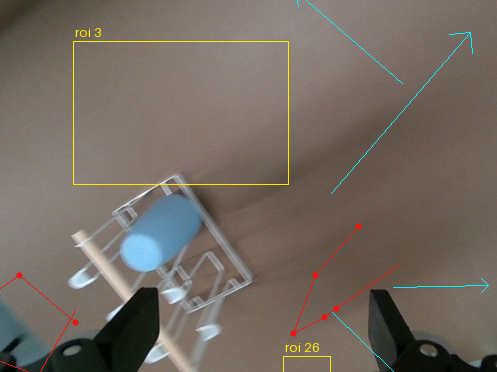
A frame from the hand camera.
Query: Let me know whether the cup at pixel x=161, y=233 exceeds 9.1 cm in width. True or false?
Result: false
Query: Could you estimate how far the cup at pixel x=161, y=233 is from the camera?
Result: about 45.1 cm
